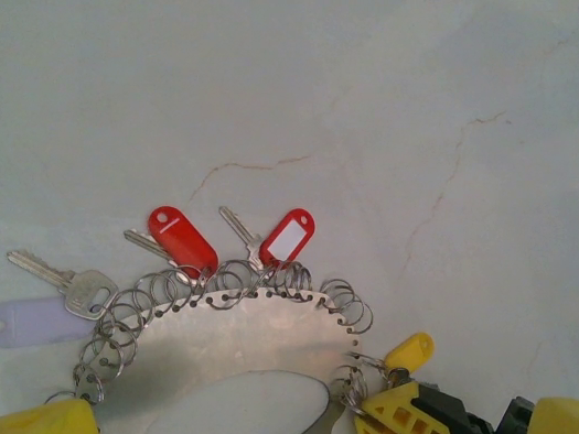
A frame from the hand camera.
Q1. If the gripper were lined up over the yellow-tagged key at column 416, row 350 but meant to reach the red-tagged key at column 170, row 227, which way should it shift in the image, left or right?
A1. left

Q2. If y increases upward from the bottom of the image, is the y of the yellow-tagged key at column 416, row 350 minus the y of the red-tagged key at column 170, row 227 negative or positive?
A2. negative

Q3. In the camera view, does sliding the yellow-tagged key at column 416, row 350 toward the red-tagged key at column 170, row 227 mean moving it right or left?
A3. left

